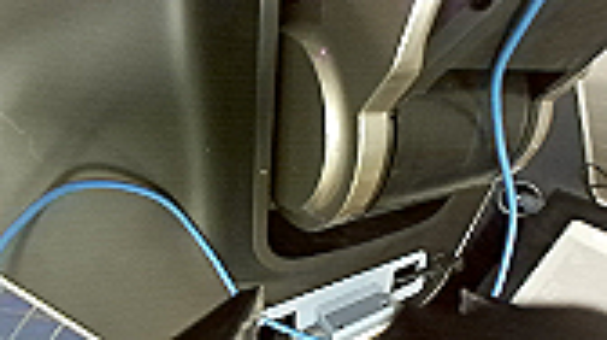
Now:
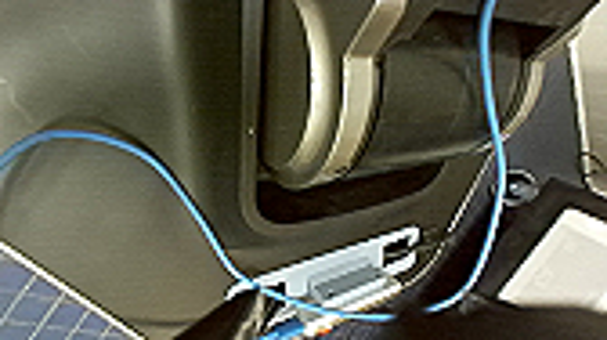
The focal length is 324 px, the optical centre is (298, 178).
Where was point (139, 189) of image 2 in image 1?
[152, 229]
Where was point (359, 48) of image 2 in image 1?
[373, 107]
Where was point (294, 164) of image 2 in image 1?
[309, 208]
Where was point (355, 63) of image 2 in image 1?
[370, 119]
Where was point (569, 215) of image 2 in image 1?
[574, 226]
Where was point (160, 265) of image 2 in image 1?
[172, 302]
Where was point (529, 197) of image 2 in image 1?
[535, 207]
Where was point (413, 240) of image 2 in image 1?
[421, 265]
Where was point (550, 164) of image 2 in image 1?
[555, 175]
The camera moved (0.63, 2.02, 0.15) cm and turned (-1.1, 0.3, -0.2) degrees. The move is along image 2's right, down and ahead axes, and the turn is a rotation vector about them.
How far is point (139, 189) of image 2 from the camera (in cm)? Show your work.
In image 1: (152, 229)
Lens distortion: small
With the camera's turn undone = (152, 229) rotated by (1.1, -0.3, 0.2) degrees = (150, 222)
Parallax in y = 222 - 189 = 33 px
Pixels from centre = 222 - 178 = 44 px
Depth = (focal length · move down - pixels from centre · move ahead) / parallax = (324 · 2.02 - 44 · 0.15) / 33 = (654.48 - 6.6) / 33 = 647.88 / 33 = 19.6 cm
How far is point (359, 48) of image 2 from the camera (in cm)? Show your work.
In image 1: (373, 107)
Lens distortion: small
With the camera's turn undone = (373, 107) rotated by (1.1, -0.3, 0.2) degrees = (372, 101)
Parallax in y = 101 - 48 = 53 px
Pixels from centre = 101 - 178 = -77 px
Depth = (focal length · move down - pixels from centre · move ahead) / parallax = (324 · 2.02 - (-77) · 0.15) / 53 = (654.48 - (-11.55)) / 53 = 666.03 / 53 = 12.6 cm
